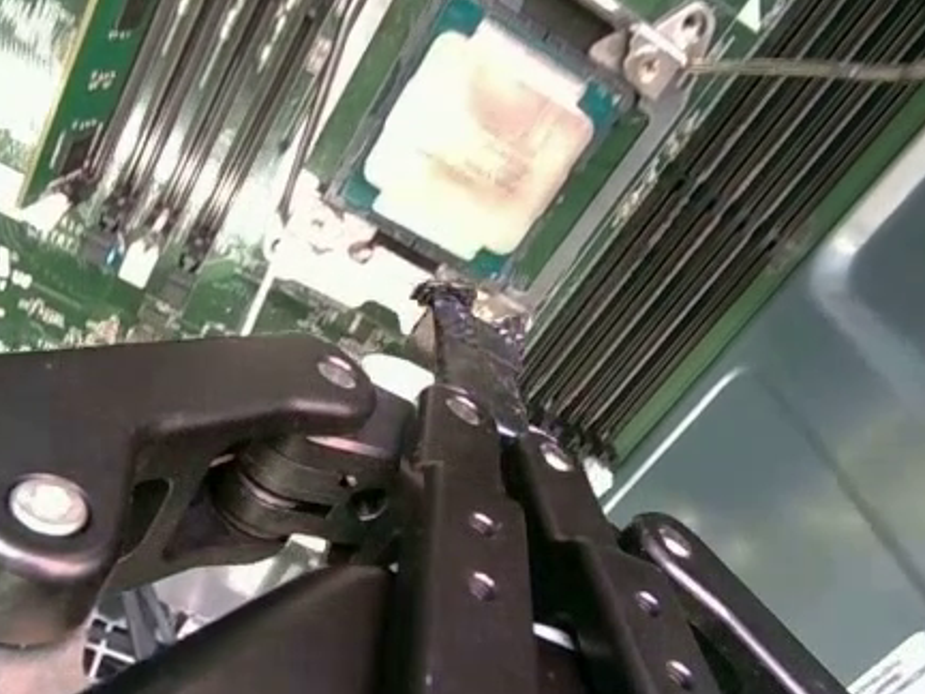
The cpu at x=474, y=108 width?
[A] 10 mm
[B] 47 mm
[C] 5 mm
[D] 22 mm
B
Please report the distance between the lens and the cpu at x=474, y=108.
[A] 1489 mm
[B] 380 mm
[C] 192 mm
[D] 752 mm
C
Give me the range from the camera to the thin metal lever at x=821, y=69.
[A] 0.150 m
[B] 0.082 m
A
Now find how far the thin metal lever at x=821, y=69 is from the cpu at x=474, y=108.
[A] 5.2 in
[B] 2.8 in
B
